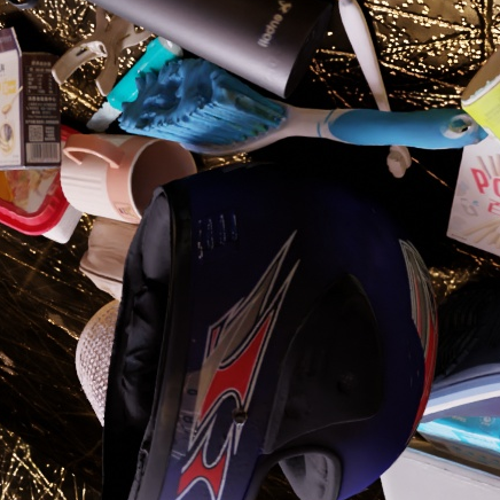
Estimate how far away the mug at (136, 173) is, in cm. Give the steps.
Opposite edges: (62, 153), (196, 172)
Actual size parallel to the image plane ≈ 12.6 cm
Apparent size = √((196 − 62)² + (172 − 153)²) = 135 px
Focal length ≈ 1050 px
Distance from the camera = focal length × actual size / apparent size = 1050 × 12.6 / 135 = 98.0 cm
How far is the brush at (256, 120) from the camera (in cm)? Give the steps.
Opposite edges: (137, 81), (471, 144)
Actual size parallel to the image plane ≈ 24.7 cm
Apparent size = √((471 − 137)² + (144 − 81)²) = 340 px
Distance from the camera = focal length × actual size / apparent size = 1050 × 24.7 / 340 = 76.3 cm
